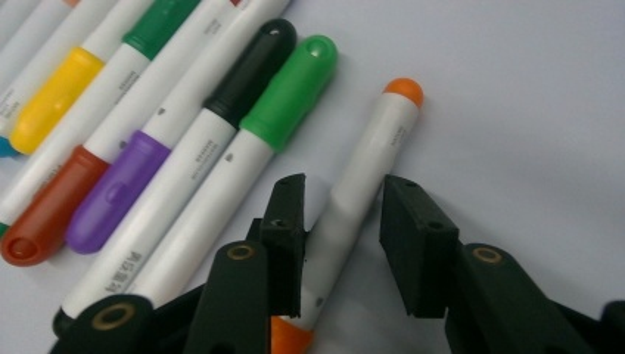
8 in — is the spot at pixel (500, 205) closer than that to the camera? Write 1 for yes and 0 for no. 1
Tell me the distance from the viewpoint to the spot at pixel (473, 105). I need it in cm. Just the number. 11.8
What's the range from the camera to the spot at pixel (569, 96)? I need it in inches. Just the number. 4.5
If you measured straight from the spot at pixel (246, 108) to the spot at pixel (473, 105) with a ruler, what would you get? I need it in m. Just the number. 0.084
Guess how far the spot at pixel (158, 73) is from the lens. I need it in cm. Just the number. 12.4
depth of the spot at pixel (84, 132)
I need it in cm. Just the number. 12.2
